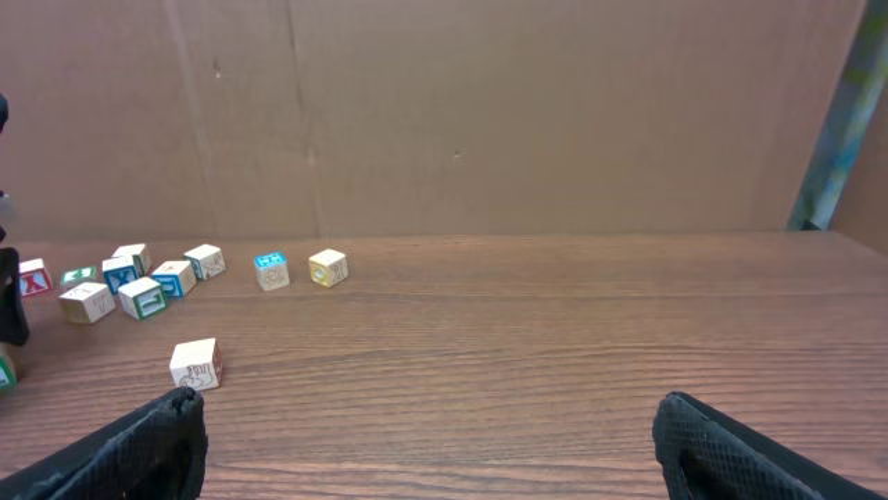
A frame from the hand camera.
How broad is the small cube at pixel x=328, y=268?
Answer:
0.042m.
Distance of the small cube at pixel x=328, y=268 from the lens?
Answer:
0.502m.
